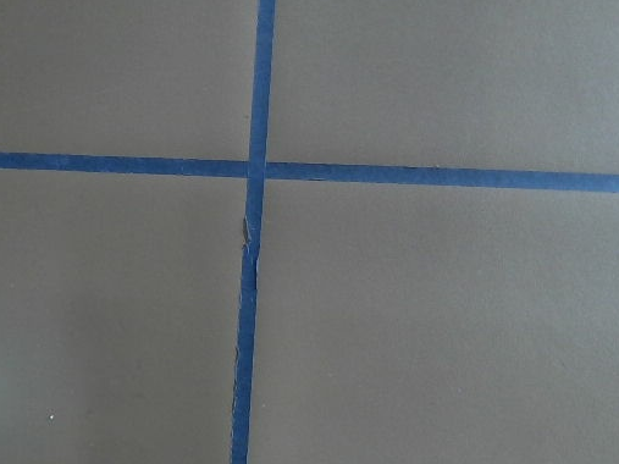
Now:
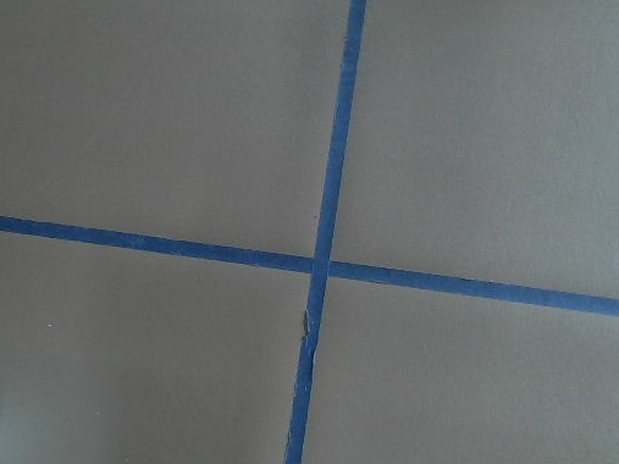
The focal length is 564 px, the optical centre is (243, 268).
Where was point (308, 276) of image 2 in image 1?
[244, 181]
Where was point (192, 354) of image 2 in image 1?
[129, 275]
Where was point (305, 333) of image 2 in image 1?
[246, 241]
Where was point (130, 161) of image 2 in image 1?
[45, 77]
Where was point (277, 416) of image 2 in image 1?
[224, 331]
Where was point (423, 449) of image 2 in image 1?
[377, 350]
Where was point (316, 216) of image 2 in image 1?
[248, 116]
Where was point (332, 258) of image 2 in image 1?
[268, 159]
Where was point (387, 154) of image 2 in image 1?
[318, 41]
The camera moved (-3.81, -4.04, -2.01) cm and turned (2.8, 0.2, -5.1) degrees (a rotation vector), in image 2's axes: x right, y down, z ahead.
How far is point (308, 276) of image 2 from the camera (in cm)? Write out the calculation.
Match in image 1: (244, 181)
Lens distortion: small
Corrected for the turn = (244, 181) rotated by (-2.8, -0.2, 5.1) degrees = (248, 209)
Shift in y = 209 - 276 = -67 px
Pixels from centre = 209 - 268 = -59 px
Depth = (focal length · move down - pixels from centre · move ahead) / shift = (564 · (-4.04) - (-59) · (-2.01)) / (-67) = (-2278.56 - 118.59) / (-67) = -2397.15 / (-67) = 35.8 cm
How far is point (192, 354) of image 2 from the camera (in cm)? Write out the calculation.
Match in image 1: (129, 275)
Lens distortion: small
Corrected for the turn = (129, 275) rotated by (-2.8, -0.2, 5.1) degrees = (125, 292)
Shift in x = 125 - 192 = -67 px
Pixels from centre = 125 - 243 = -118 px
Depth = (focal length · move right - pixels from centre · move ahead) / shift = (564 · (-3.81) - (-118) · (-2.01)) / (-67) = (-2148.84 - 237.18) / (-67) = -2386.02 / (-67) = 35.6 cm
